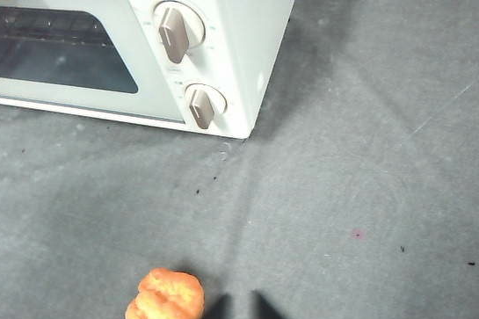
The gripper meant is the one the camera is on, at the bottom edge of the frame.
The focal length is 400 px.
**Straight-line distance, gripper fingertips to the bread at (167, 307)?
a. 19.4 cm
b. 10.1 cm**
a

